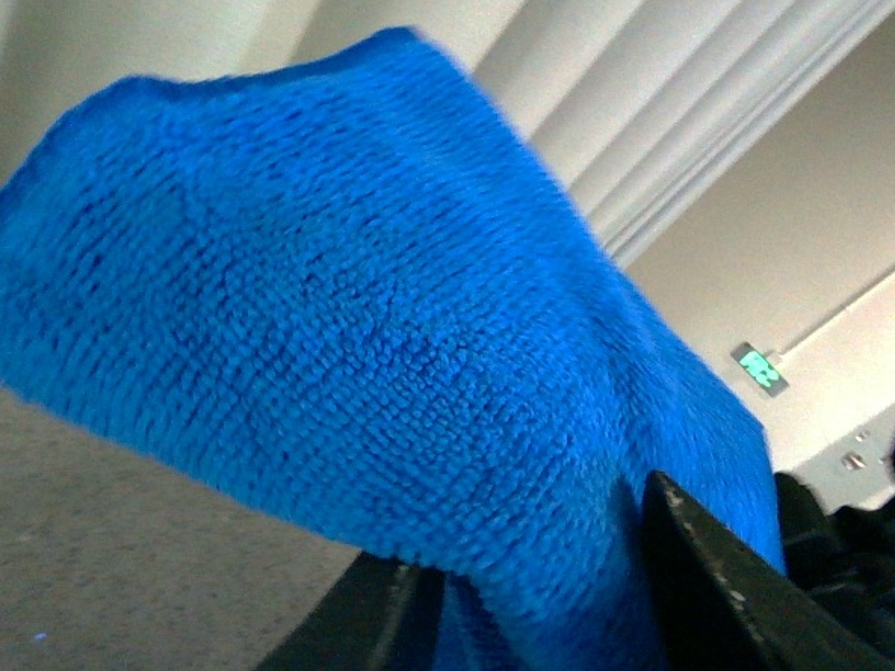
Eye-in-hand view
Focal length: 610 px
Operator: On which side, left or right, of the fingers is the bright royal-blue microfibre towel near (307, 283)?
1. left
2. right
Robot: 1
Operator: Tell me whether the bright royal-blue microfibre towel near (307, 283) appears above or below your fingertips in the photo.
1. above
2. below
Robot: 1
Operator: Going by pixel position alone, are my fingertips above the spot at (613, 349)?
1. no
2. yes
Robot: 1
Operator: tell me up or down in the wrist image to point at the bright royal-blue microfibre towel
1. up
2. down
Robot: 1
